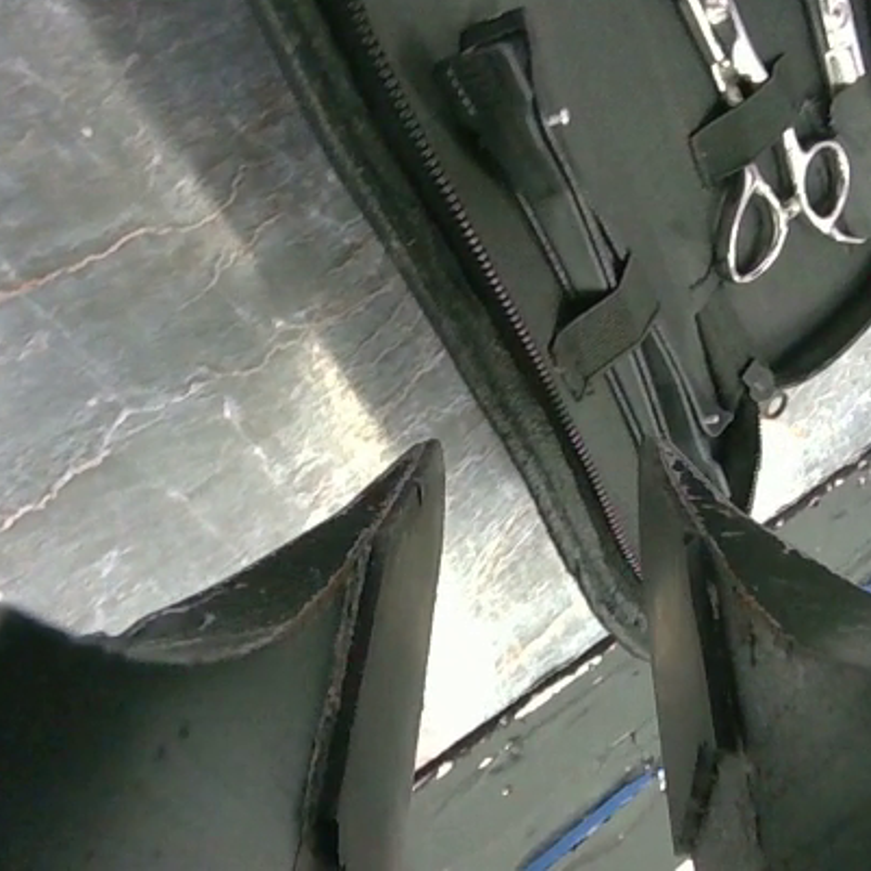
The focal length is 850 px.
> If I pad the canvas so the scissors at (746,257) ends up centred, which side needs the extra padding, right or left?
Right.
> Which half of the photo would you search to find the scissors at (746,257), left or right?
Right.
